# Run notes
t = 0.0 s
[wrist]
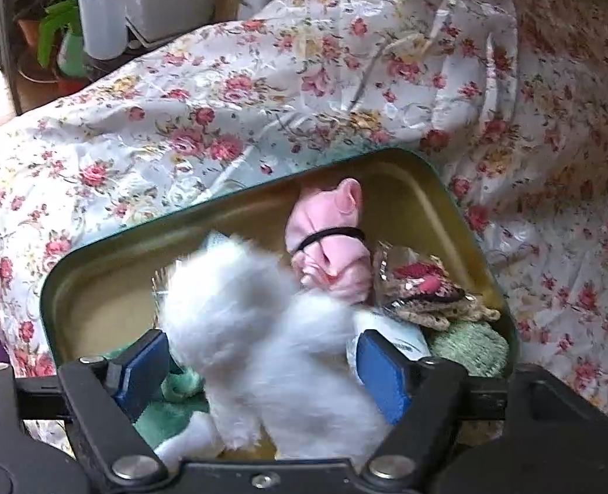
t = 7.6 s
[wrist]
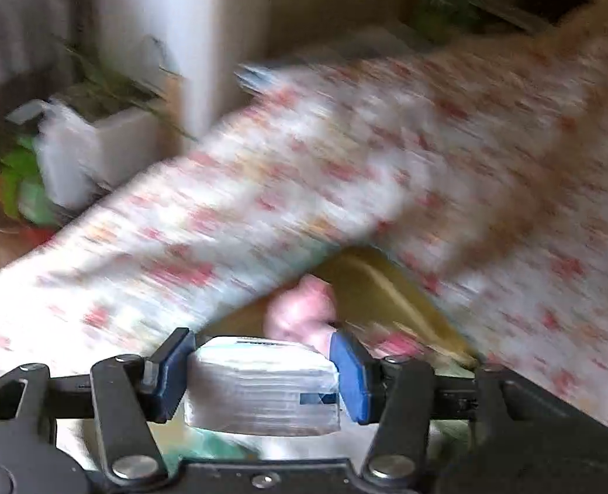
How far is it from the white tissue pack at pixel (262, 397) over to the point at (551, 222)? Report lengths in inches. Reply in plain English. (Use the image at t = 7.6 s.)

Between the white tissue pack at pixel (262, 397) and the point at (551, 222), the distance is 19.8 inches.

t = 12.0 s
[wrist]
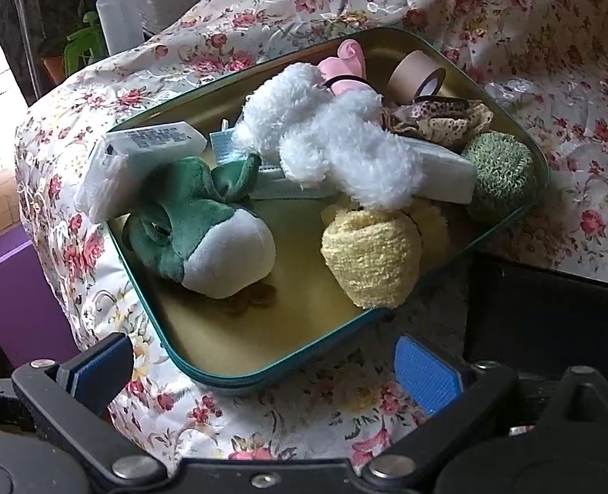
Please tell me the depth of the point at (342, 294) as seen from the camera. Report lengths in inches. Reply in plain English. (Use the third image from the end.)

The point at (342, 294) is at a depth of 10.7 inches.

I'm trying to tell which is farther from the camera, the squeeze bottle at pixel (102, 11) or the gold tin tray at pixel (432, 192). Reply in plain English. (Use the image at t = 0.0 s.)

Depth comparison of the squeeze bottle at pixel (102, 11) and the gold tin tray at pixel (432, 192): the farther is the squeeze bottle.

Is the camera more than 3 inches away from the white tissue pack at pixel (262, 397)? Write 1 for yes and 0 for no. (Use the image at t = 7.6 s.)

1

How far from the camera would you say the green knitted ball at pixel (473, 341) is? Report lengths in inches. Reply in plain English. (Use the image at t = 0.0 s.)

The camera is separated from the green knitted ball at pixel (473, 341) by 10.6 inches.

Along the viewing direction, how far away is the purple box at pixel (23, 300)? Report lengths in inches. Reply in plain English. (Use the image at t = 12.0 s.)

By my estimate, the purple box at pixel (23, 300) is 17.8 inches from the camera.

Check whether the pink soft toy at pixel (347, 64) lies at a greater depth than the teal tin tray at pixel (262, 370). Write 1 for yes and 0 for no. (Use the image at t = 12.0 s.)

1

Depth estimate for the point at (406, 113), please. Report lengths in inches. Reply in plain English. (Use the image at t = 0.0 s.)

The point at (406, 113) is at a depth of 13.1 inches.

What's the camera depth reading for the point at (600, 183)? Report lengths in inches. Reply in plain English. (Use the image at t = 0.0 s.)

In camera coordinates, the point at (600, 183) has a depth of 15.9 inches.

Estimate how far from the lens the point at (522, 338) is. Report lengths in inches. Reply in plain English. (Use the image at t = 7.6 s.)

The distance between the camera and the point at (522, 338) comes out to 15.3 inches.

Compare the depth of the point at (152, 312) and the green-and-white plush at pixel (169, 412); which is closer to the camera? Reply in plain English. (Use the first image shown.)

In the comparison between the point at (152, 312) and the green-and-white plush at pixel (169, 412), the closer to the camera is the green-and-white plush at pixel (169, 412).

